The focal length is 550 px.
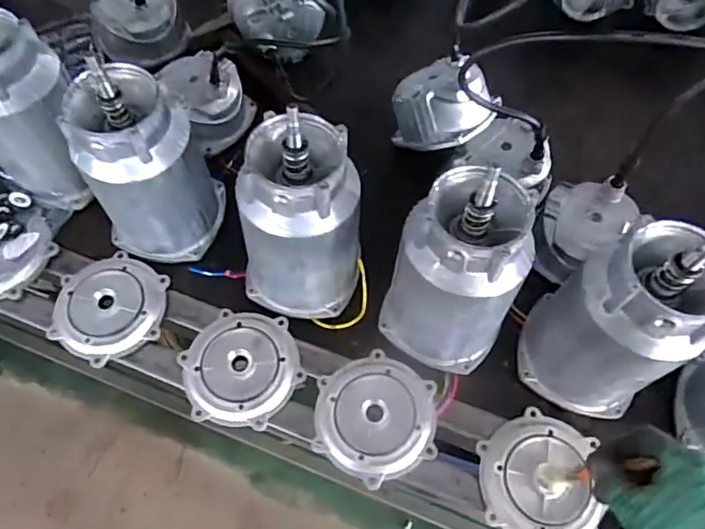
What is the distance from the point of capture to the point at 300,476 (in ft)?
4.298

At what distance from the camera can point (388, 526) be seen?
49.83 inches

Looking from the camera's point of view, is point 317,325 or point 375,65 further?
point 375,65

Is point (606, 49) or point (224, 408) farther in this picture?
point (606, 49)

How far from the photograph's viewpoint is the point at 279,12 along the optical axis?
758 millimetres

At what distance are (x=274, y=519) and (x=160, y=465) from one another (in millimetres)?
307

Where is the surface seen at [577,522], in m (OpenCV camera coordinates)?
(0.218, 0.250, 0.527)

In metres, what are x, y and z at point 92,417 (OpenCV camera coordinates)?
(-0.666, 0.393, 1.397)

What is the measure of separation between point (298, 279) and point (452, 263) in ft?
0.564

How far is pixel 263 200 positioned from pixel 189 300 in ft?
0.724

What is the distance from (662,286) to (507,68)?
0.472 metres

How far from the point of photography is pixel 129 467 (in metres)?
1.331

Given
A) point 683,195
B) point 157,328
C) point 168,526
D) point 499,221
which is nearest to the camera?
point 499,221

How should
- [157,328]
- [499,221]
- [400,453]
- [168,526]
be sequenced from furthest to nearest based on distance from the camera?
[168,526], [157,328], [400,453], [499,221]

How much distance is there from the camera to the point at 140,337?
0.623 m

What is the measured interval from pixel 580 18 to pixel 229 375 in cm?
73.1

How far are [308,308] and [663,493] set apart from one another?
1.254 feet

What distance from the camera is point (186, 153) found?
569 millimetres

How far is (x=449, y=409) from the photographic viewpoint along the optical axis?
58.9 centimetres

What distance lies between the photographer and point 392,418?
0.569m

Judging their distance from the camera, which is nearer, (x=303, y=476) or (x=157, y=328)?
(x=157, y=328)

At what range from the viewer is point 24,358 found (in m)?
1.422

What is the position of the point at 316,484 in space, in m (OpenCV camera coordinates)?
(-0.085, 0.529, 1.307)
